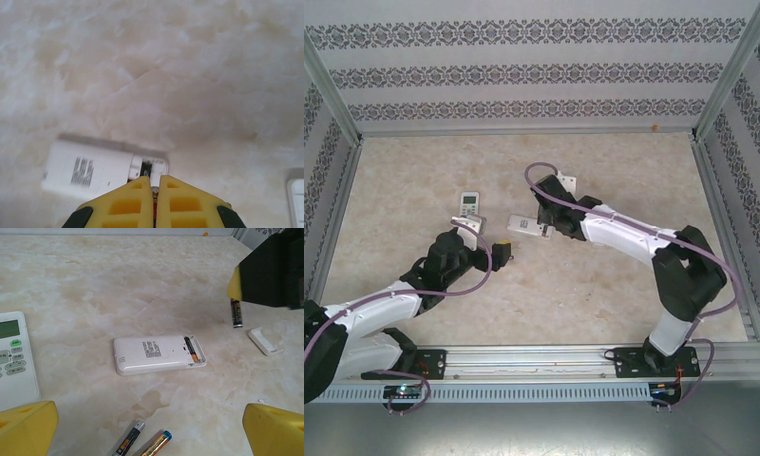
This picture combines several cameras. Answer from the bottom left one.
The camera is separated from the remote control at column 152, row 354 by 24.4cm.
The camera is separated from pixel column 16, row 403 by 17.7cm.
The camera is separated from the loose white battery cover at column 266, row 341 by 33.7cm.
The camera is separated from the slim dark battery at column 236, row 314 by 19.2cm.
